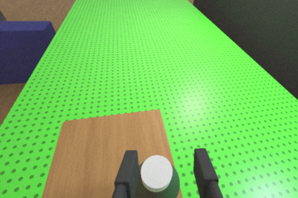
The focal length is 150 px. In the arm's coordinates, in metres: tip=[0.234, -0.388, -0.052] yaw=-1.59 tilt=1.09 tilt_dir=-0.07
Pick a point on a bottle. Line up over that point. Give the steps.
Bottle: pixel (155, 183)
Where the gripper would land, going straight down: (163, 175)
Error right in the picture ≈ -0.007 m
Error up in the picture ≈ -0.006 m
Picture right, in the arm's axes = (cos(yaw), sin(yaw)) = (cos(-1.59), sin(-1.59)) = (-0.019, -1.000)
Picture up, in the arm's axes = (-sin(yaw), cos(yaw)) = (1.000, -0.019)
Move = error right × picture right + error up × picture up = -0.007 × (-0.019, -1.000) + (-0.006) × (1.000, -0.019) = (-0.006, 0.007) m
Goal = tip + move = (0.234, -0.388) + (-0.006, 0.007) = (0.228, -0.381) m
Distance to move = √((-0.006)² + 0.007²) = 0.009 m
Lined up already (within 0.02 m)? 0.009 < 0.02, so yes
